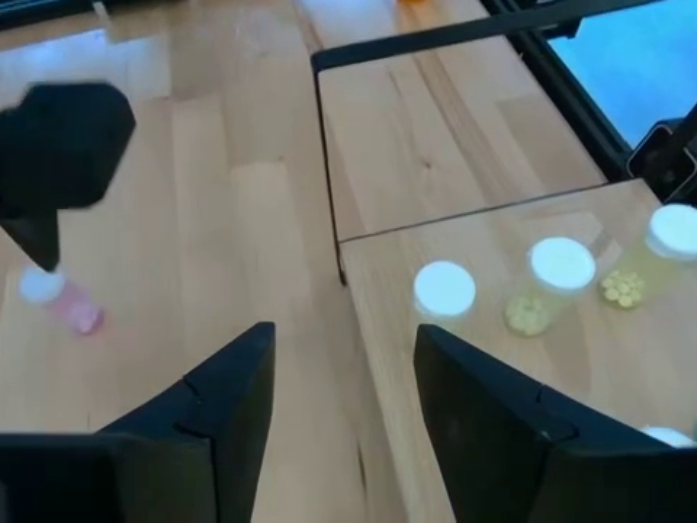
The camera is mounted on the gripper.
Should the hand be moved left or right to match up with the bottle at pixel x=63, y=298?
Left

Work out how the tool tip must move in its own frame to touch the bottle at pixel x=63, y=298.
Left: 16.5 cm / down: 6.6 cm / forward: 17.6 cm

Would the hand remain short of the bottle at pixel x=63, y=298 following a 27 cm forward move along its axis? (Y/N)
N

